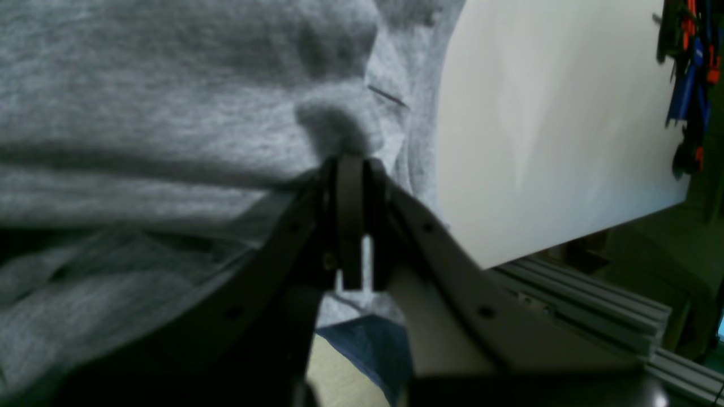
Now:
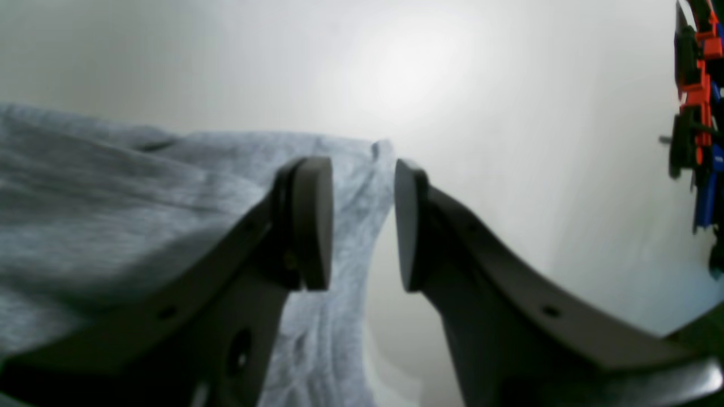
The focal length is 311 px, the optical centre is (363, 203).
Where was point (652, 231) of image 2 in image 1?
[631, 119]
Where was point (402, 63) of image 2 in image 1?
out of view
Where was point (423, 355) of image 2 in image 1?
hidden
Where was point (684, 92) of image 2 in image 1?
out of view
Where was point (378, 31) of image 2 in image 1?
out of view
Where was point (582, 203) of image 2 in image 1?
[577, 72]
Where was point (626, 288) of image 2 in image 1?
[600, 176]
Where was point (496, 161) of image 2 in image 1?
out of view
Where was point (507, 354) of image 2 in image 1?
on the gripper
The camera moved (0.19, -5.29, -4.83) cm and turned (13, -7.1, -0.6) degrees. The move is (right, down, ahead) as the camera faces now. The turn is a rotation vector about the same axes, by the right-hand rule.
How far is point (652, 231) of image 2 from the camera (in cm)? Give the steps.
In image 1: (631, 119)
Lens distortion: small
Corrected for the turn = (631, 119) rotated by (-13, 7.1, 0.6) degrees = (695, 189)
Parallax in x = 695 − 652 = 43 px
Pixels from centre = 695 − 363 = 332 px
Depth = (focal length × move right − pixels from centre × move ahead) ÷ parallax = (311 × 0.19 − 332 × (-4.83)) ÷ 43 = (59.09 − (-1603.56)) ÷ 43 = 1662.65 ÷ 43 = 38.7 cm
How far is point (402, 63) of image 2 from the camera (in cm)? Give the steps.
In image 1: out of view, so can't triangulate
Depth ≈ 21.1 cm
